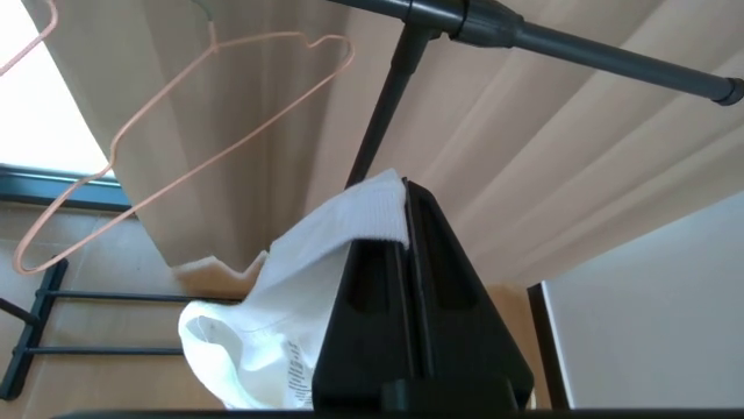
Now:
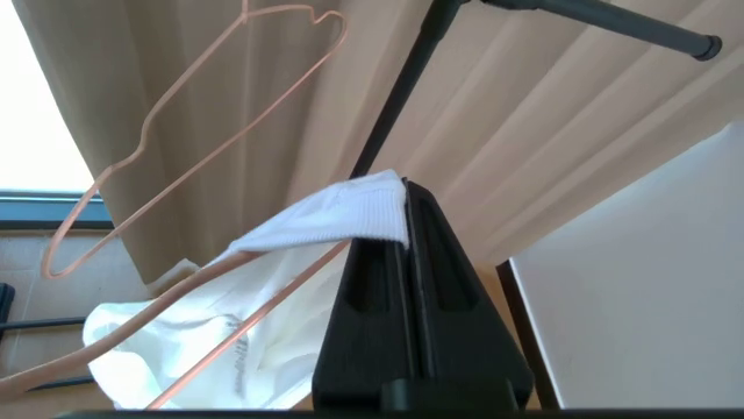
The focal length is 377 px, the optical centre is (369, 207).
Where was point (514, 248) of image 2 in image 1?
[546, 273]
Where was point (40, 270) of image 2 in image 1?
[90, 247]
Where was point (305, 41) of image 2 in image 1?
[314, 58]
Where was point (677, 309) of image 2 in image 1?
[723, 363]
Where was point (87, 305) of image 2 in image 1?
[126, 283]
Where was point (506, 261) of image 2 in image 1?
[537, 284]
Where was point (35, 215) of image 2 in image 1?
[90, 197]
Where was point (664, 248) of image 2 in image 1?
[714, 293]
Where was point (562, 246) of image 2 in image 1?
[599, 275]
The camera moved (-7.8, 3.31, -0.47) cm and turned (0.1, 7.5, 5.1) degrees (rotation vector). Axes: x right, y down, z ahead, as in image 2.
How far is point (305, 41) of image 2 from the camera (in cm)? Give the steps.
In image 1: (314, 58)
Lens distortion: small
Without the rotation = (314, 58) rotated by (-0.1, -7.5, -5.1) degrees = (249, 62)
Disparity in x = 249 - 305 = -56 px
Pixels from centre = 249 - 369 = -120 px
Depth = (focal length * move right - pixels from centre * move ahead) / disparity = (377 * (-7.8) - (-120) * (-0.47)) / (-56) = (-2940.6 - 56.4) / (-56) = -2997 / (-56) = 53.5 cm
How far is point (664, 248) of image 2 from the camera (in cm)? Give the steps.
In image 1: (714, 293)
Lens distortion: small
Without the rotation = (714, 293) rotated by (-0.1, -7.5, -5.1) degrees = (638, 259)
Disparity in x = 638 - 664 = -26 px
Pixels from centre = 638 - 369 = 269 px
Depth = (focal length * move right - pixels from centre * move ahead) / disparity = (377 * (-7.8) - 269 * (-0.47)) / (-26) = (-2940.6 - (-126.43)) / (-26) = -2814.17 / (-26) = 108.2 cm
